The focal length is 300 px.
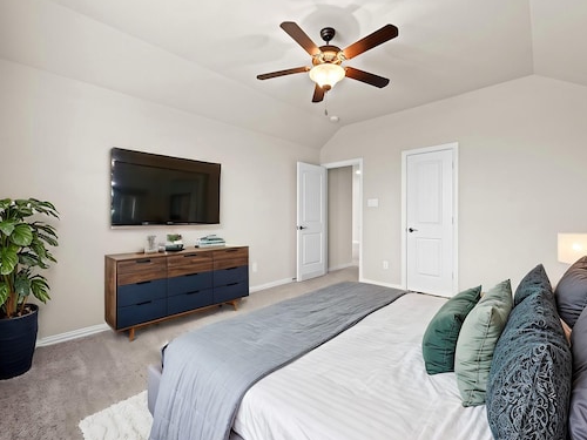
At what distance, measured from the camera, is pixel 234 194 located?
4.39 metres

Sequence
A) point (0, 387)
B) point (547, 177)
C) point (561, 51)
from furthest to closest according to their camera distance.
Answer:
point (547, 177) → point (561, 51) → point (0, 387)

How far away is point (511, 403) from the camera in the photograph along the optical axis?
818 millimetres

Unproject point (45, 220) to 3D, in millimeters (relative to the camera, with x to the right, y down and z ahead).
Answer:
(-2301, 0, 2760)

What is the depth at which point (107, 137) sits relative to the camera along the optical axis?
314cm

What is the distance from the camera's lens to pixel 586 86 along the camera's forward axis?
3.16 m

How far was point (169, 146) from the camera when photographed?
12.0 feet

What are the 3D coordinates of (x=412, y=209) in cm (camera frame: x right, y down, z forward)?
(177, -16, 449)

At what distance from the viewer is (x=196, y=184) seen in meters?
3.87

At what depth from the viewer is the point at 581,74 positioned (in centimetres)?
295

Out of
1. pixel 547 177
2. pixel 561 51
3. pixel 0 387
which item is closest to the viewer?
pixel 0 387

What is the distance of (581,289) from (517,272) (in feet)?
8.47

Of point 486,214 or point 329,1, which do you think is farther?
point 486,214

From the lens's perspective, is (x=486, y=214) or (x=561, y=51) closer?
(x=561, y=51)

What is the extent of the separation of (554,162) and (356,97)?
243 cm

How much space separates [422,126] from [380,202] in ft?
4.17

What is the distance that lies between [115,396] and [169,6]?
9.33 feet

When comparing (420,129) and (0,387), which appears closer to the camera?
(0,387)

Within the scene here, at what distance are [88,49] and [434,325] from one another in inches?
136

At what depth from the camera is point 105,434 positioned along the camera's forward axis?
166cm

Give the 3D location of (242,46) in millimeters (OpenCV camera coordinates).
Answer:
(-484, -1640, 2815)

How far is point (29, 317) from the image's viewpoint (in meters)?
2.23

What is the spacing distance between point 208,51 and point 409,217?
3.44 meters
